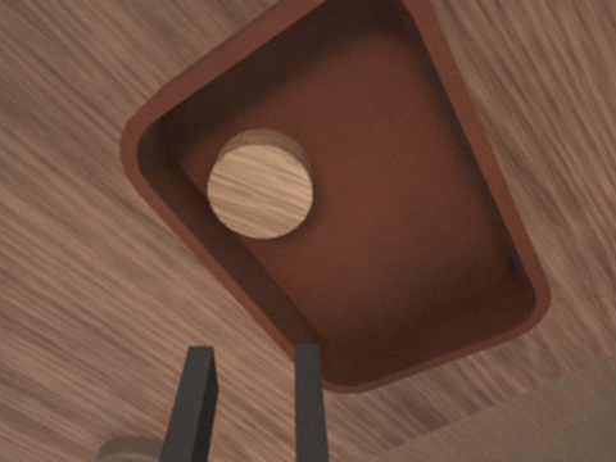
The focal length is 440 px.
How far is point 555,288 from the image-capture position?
312 mm

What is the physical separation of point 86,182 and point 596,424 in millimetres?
1804

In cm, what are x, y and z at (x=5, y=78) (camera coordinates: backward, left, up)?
(-23.0, 16.6, 8.3)

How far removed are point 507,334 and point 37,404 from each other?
1.304 ft

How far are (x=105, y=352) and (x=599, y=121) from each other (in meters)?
0.376

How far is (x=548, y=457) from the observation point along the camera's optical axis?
1628 mm

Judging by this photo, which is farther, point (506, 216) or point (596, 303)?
point (596, 303)

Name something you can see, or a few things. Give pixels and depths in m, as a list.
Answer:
- tray (381, 190): 0.266 m
- cylinder (261, 184): 0.234 m

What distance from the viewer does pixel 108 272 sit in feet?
0.994

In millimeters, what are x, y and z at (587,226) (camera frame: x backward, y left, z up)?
(-285, -176, 3)

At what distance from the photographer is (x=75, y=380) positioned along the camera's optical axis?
1.203ft

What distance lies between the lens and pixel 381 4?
0.694 ft

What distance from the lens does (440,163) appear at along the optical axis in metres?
0.257

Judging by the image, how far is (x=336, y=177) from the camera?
10.28 inches

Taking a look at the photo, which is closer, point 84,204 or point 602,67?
point 602,67

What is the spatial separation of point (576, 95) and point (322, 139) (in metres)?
0.137

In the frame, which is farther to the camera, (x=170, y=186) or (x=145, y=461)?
(x=145, y=461)

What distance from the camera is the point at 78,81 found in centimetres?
23.1
